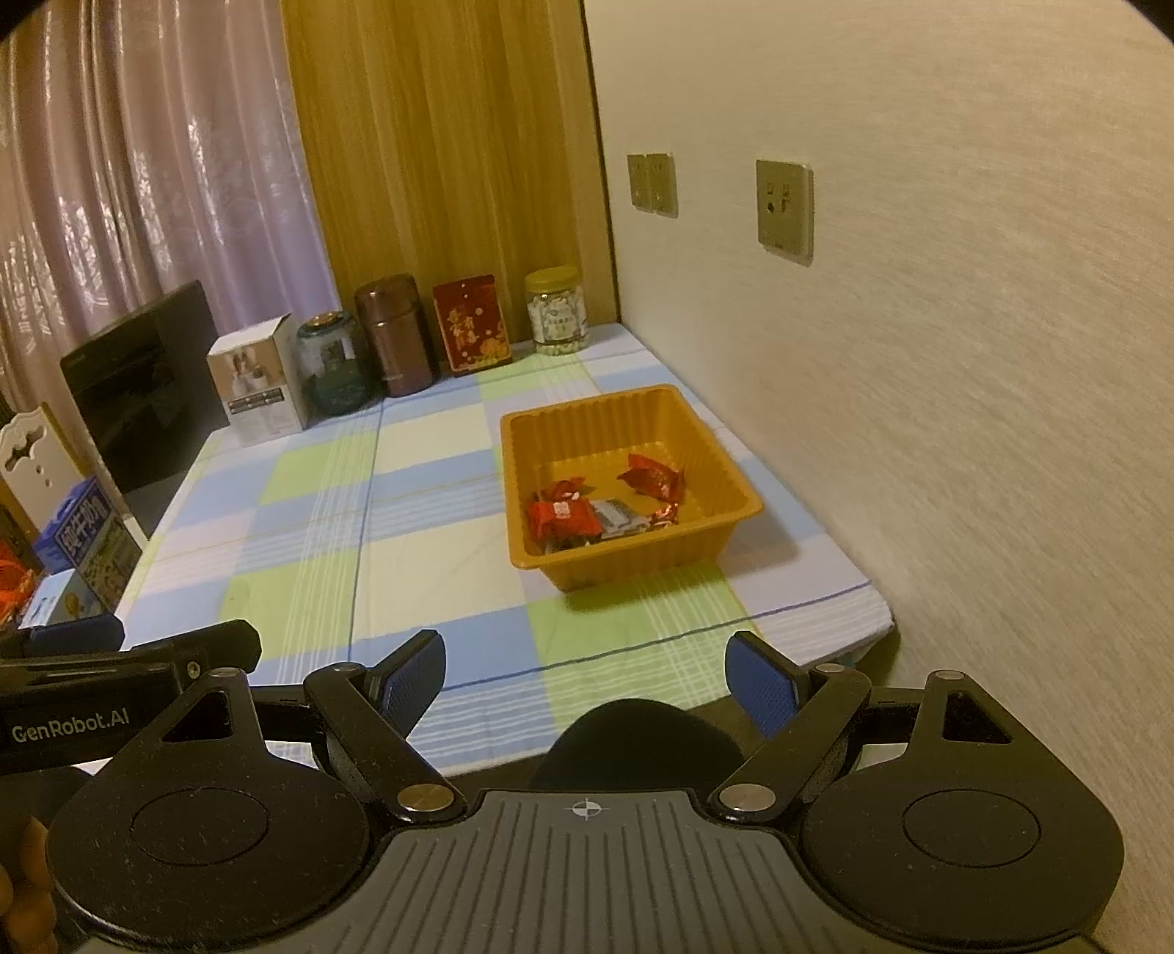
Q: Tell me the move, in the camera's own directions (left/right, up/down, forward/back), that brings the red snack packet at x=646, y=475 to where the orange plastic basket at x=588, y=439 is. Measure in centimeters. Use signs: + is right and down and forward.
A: -5.9, -4.8, +8.4
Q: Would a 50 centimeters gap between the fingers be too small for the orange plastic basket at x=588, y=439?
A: no
